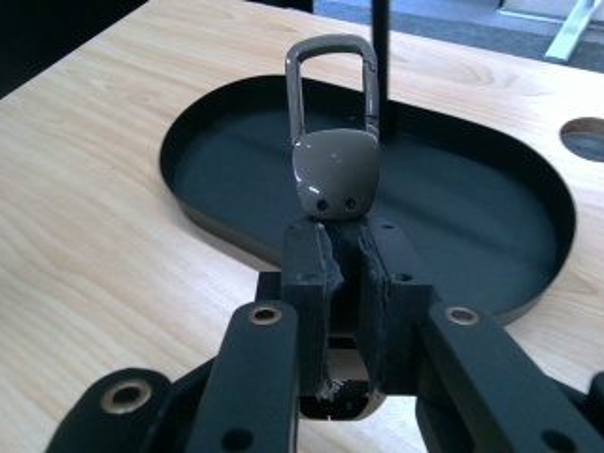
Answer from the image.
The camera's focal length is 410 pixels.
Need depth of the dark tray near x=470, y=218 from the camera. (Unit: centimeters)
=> 27.8
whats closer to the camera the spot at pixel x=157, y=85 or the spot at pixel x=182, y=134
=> spot at pixel x=182, y=134
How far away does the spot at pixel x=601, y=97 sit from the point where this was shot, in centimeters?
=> 33.2
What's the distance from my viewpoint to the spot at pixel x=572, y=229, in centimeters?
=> 23.6
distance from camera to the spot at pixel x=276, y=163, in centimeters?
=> 33.4
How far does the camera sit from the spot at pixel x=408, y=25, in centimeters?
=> 160.9
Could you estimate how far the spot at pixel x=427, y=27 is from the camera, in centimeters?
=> 158.2
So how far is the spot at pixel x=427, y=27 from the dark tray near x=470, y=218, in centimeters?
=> 155.9
